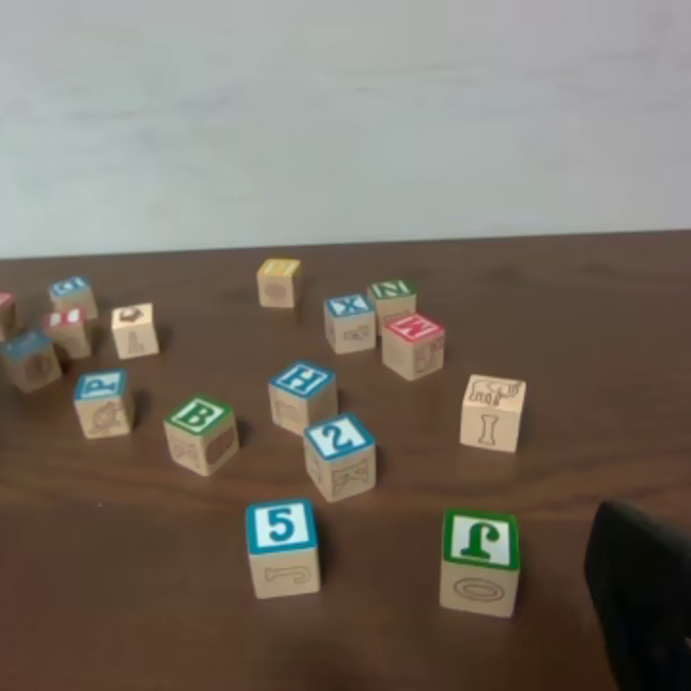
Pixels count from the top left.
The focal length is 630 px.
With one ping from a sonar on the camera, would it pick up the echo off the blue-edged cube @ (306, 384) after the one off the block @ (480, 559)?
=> Yes.
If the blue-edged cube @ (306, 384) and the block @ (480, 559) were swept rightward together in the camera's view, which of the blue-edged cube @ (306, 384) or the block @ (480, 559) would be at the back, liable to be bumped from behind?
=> The blue-edged cube.
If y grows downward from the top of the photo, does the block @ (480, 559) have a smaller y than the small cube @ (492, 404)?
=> No.
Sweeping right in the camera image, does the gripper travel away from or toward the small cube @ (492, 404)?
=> Toward.
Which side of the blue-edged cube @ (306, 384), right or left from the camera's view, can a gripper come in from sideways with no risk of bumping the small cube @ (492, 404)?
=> Left.
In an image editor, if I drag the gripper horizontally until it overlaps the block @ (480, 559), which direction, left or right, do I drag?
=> Right.
